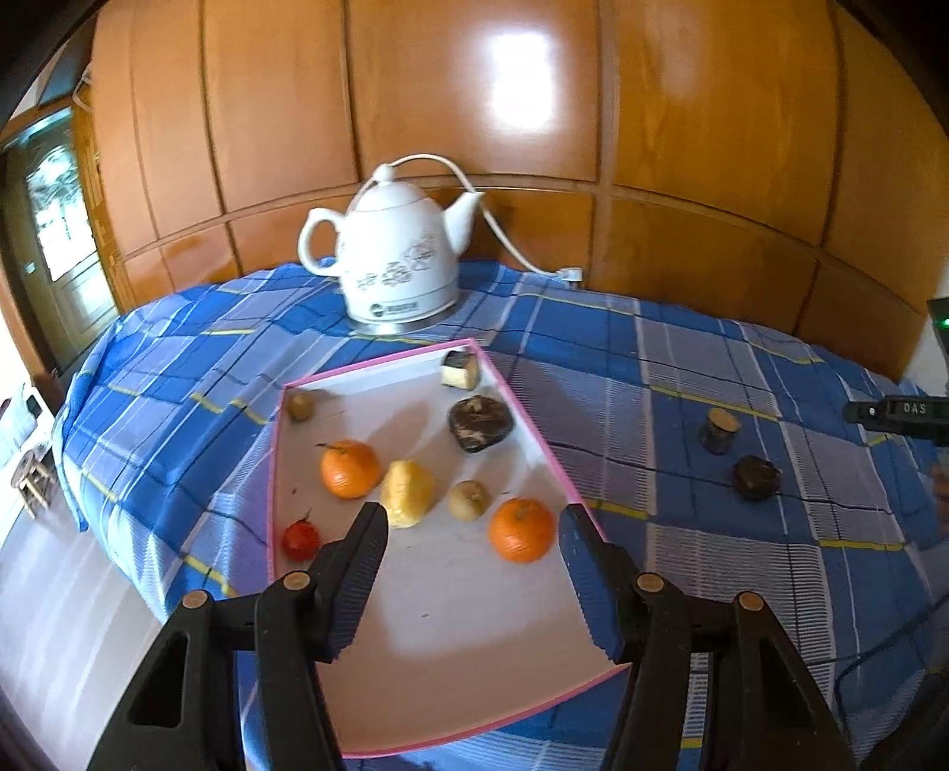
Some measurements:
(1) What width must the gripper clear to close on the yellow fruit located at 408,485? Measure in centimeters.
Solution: 3.6 centimeters.
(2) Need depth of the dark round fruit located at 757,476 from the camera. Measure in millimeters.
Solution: 224 millimeters.
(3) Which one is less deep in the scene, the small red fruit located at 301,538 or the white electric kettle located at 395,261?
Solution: The small red fruit.
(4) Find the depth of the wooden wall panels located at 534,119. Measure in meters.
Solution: 0.374 meters.
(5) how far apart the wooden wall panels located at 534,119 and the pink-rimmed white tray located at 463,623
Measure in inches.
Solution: 22.2 inches.
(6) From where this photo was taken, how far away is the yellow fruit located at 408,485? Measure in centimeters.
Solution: 22.1 centimeters.
